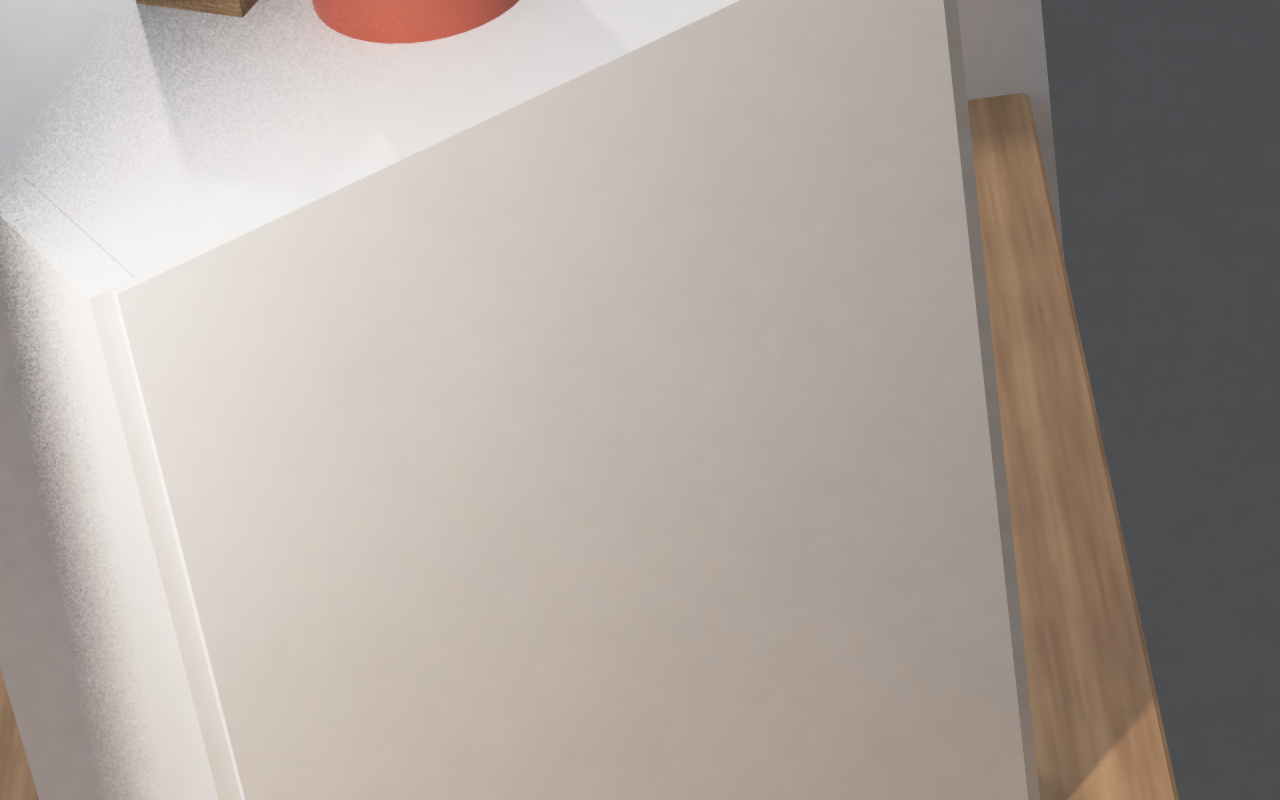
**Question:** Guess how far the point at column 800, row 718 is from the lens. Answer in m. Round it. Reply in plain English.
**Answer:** Depth: 1.6 m.

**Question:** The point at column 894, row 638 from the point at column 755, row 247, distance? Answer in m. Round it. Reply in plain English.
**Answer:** It's about 0.2 m.

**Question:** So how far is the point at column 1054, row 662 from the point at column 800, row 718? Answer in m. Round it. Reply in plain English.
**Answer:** It comes to 0.2 m.

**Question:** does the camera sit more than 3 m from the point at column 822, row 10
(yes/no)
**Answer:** No.

